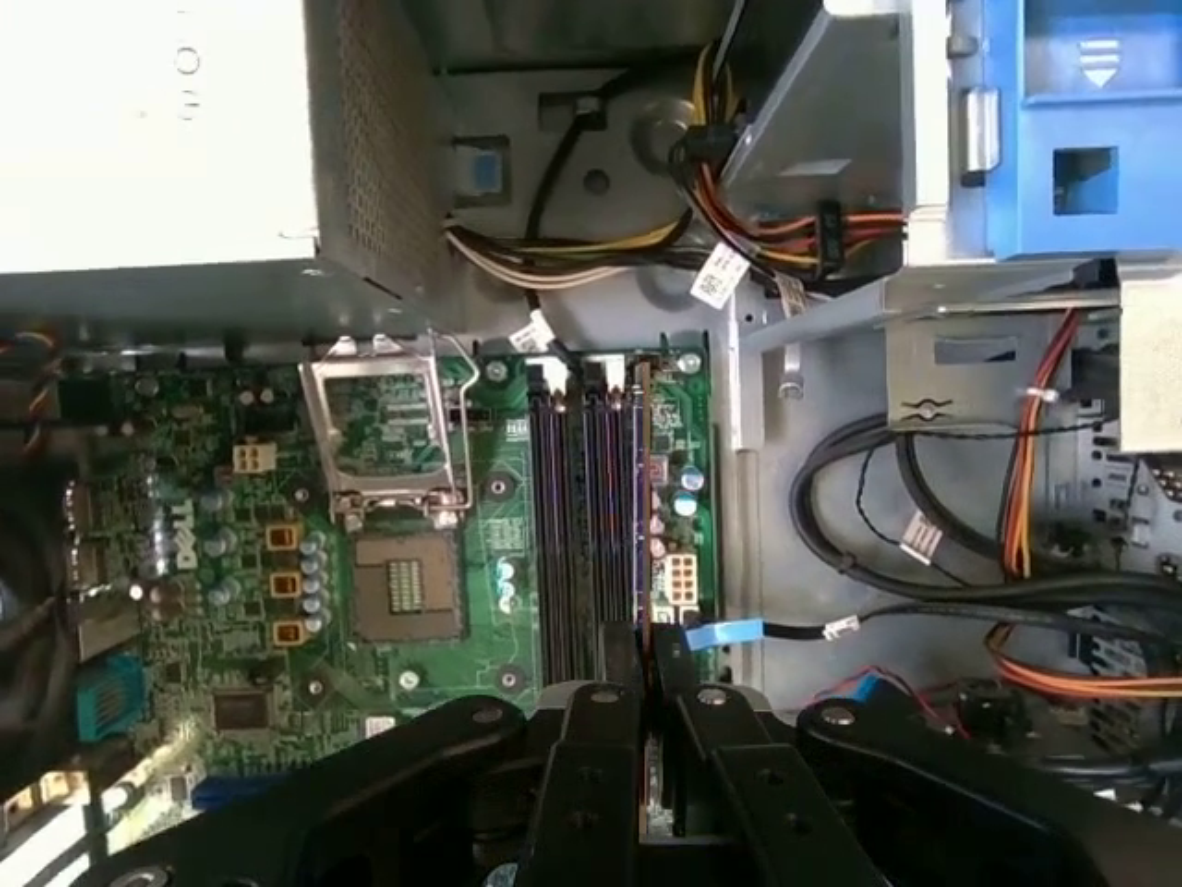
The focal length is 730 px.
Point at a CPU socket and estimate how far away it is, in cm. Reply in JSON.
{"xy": [399, 592], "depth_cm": 27.8}
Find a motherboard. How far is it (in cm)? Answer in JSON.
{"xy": [222, 553], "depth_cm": 27.0}
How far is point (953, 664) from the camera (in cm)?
29.2
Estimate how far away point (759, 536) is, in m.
0.29
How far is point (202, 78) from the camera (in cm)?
12.8
